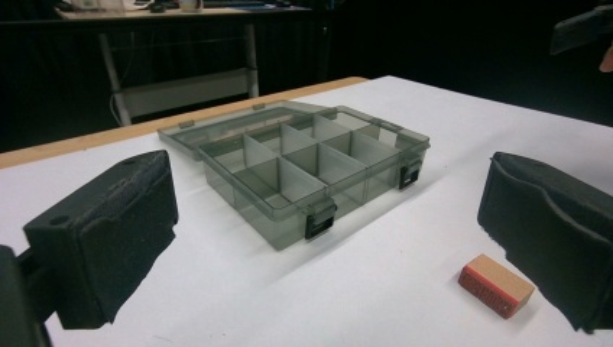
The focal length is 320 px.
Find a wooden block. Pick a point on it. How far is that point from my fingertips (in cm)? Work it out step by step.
Where the fingertips would meet: at (320, 160), depth ≈ 10.8 cm
Wooden block: at (490, 282), depth ≈ 19.7 cm
Ahead = object depth − fingertip depth = 19.7 − 10.8 = 8.9 cm
Right of the fingertips ≈ 11.2 cm
Down from the fingertips ≈ 7.3 cm
Straight-line distance = √(ahead² + right² + down²) = √(8.9² + 11.2² + 7.3²) = 16.1 cm
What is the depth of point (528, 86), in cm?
70.3
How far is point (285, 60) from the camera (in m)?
2.09
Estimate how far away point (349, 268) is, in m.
0.23
